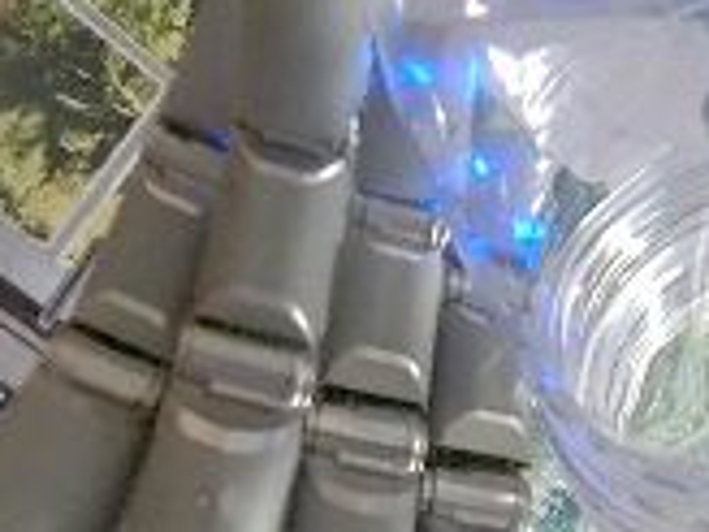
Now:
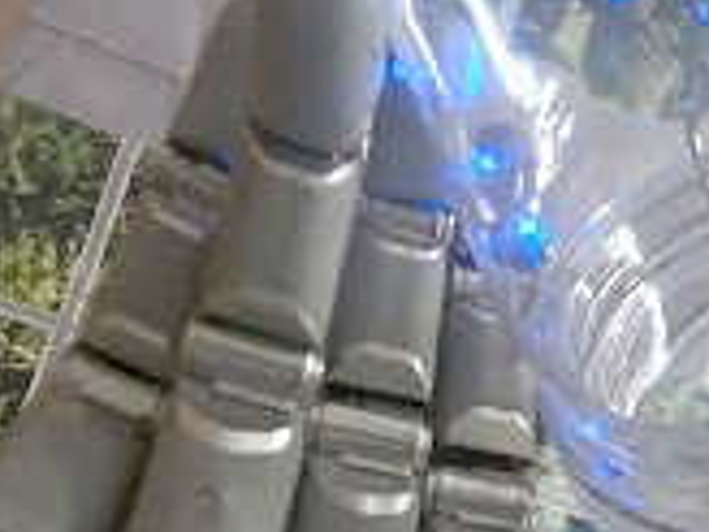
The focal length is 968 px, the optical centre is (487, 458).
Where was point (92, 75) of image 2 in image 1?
out of view
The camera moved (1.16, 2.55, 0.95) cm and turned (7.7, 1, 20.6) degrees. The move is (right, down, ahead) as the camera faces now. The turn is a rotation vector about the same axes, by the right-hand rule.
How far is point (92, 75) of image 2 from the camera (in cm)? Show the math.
In image 1: out of view, so can't triangulate
Estimated depth: about 60.3 cm
